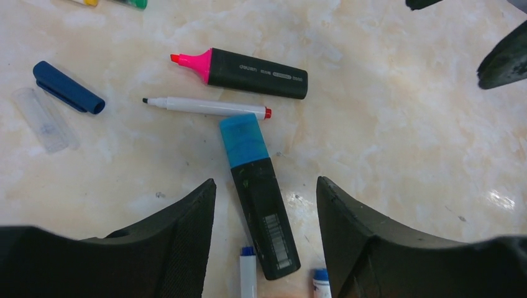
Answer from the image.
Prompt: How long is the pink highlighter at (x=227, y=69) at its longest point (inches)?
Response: 3.9

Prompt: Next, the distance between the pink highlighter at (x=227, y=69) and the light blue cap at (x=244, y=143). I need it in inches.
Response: 2.1

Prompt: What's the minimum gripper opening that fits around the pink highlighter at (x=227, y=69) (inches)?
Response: 1.0

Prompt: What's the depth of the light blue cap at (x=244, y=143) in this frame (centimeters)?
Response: 17.3

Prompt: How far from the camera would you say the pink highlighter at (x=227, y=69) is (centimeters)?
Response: 18.5

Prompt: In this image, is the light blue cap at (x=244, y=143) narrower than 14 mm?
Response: No.

